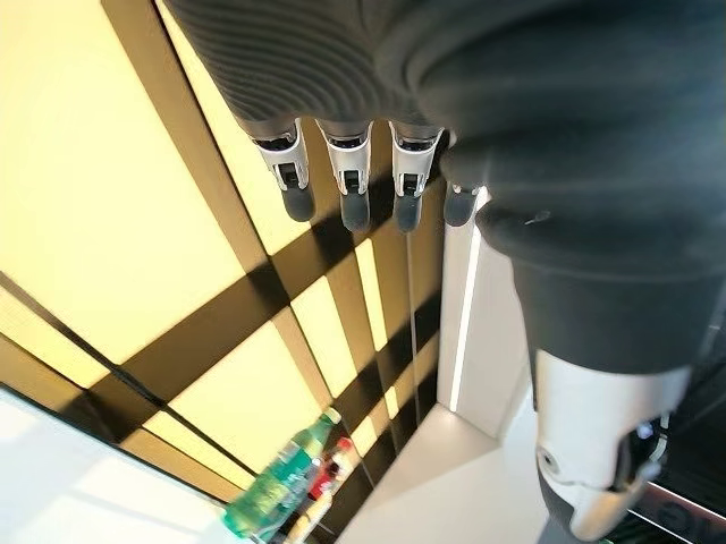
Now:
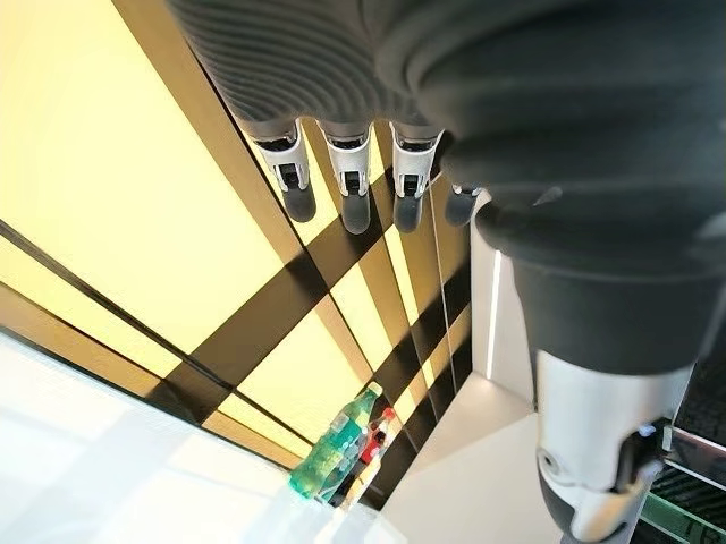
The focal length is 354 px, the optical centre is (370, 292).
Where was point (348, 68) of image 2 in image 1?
on the gripper
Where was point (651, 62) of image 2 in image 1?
on the gripper
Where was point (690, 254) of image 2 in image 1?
on the gripper
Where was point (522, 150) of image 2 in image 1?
on the gripper
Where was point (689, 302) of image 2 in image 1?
on the gripper
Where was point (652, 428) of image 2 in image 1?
on the gripper
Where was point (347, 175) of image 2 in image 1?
on the gripper
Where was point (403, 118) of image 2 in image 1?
on the gripper
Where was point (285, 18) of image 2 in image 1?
on the gripper
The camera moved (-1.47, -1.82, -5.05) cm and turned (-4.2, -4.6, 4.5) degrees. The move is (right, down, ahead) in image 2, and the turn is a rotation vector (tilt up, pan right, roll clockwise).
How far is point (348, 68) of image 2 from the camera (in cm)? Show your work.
Match in image 1: it moves with the camera, so can't triangulate
Estimated depth: about 7.0 cm
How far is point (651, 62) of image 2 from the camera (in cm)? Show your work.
Match in image 1: it moves with the camera, so can't triangulate
Estimated depth: about 4.4 cm
